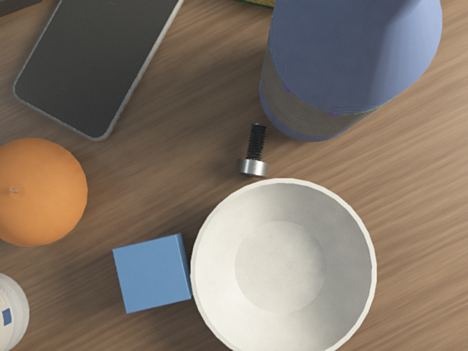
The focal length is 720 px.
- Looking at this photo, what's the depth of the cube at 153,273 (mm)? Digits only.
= 460
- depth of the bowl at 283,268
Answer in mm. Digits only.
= 498
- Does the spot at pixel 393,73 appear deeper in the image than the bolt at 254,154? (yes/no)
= no
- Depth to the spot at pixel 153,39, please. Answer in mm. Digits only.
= 501
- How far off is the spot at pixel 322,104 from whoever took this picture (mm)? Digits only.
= 342
